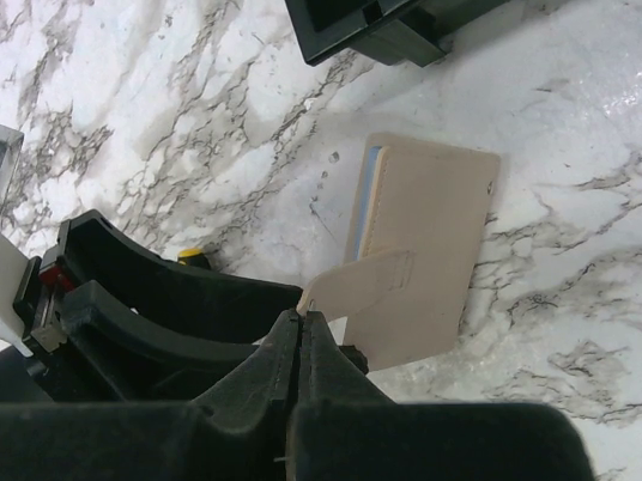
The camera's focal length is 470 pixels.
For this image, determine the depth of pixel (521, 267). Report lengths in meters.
0.240

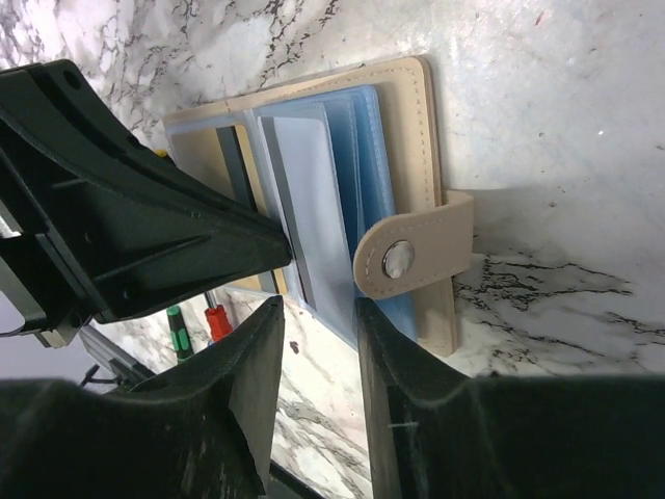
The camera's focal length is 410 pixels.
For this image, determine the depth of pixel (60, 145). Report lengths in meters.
0.140

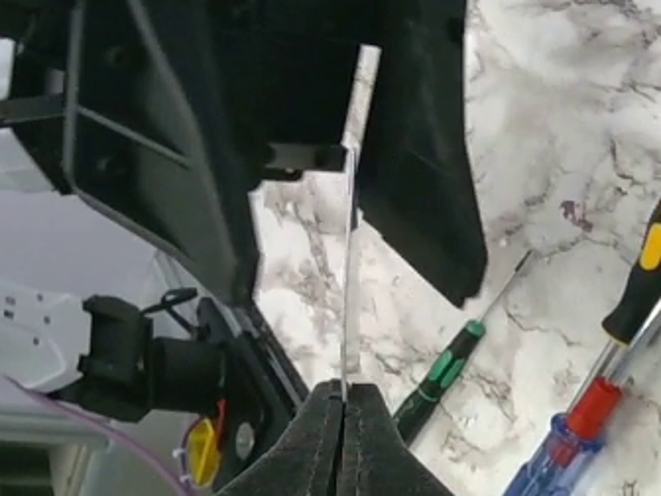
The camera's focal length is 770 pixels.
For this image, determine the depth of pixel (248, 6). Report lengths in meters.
0.226

